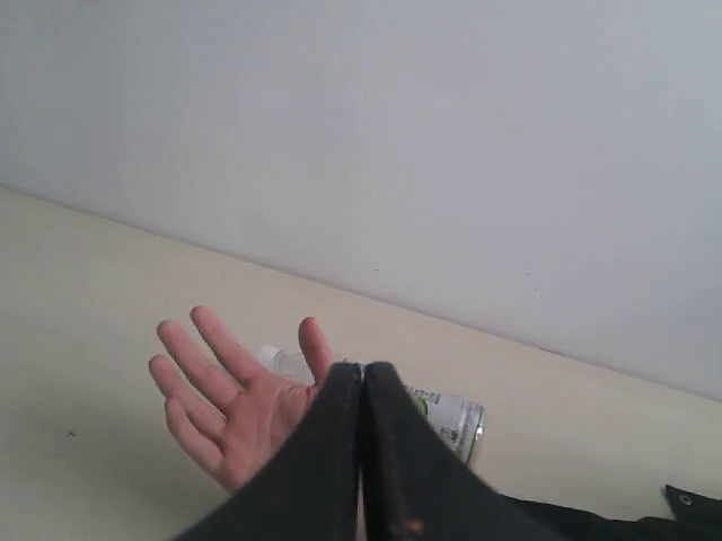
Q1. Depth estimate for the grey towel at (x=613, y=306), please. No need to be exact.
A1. not in the image

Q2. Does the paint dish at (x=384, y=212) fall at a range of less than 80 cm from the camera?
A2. no paint dish in view

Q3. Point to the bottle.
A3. (x=451, y=419)

